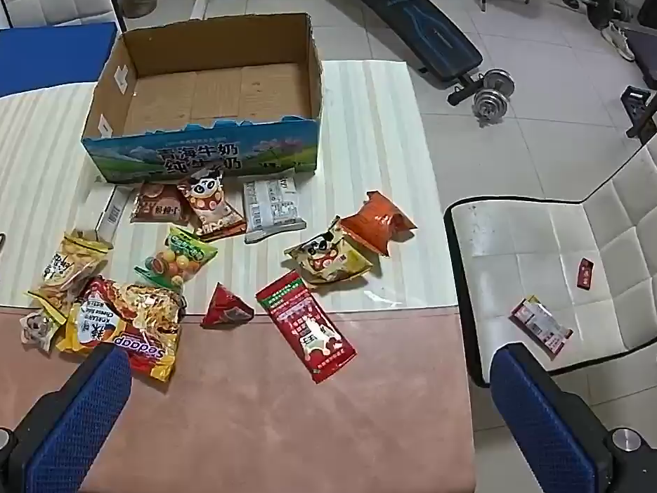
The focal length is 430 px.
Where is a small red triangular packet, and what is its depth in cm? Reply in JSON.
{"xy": [225, 310], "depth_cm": 51.6}
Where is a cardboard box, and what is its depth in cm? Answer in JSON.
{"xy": [190, 94], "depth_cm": 73.0}
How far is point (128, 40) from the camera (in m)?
0.692
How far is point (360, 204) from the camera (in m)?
0.627
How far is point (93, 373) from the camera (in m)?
0.101
